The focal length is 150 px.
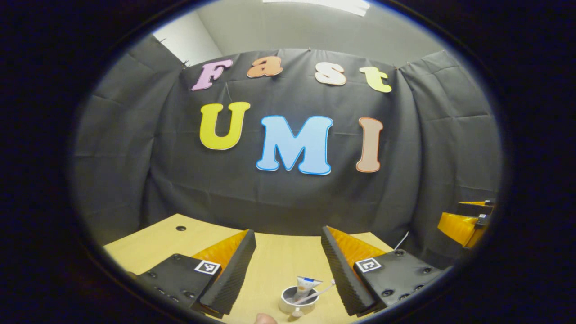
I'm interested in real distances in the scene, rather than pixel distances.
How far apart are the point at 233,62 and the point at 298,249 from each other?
119.5 cm

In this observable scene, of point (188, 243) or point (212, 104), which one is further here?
point (212, 104)

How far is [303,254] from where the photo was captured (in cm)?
44.7

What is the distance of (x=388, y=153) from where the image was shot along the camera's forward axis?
570 millimetres

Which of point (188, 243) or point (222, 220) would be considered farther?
point (222, 220)

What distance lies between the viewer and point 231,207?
2.114ft

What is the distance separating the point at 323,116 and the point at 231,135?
44.2cm

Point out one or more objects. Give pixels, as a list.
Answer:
- toothpaste tube (304,286)
- cup (288,305)

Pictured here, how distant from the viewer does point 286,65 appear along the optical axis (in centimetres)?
61.3

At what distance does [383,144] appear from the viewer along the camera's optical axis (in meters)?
0.585

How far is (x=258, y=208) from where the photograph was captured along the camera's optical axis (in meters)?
0.640

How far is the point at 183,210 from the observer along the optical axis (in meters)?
0.655

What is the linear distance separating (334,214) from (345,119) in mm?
519

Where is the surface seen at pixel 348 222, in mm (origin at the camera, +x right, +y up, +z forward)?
(308, -322, 628)

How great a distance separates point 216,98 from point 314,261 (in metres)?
0.962

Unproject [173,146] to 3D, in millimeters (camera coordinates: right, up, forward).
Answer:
(-676, 138, 648)

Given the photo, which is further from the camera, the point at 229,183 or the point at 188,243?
the point at 229,183

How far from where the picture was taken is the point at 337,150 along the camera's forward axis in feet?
1.995
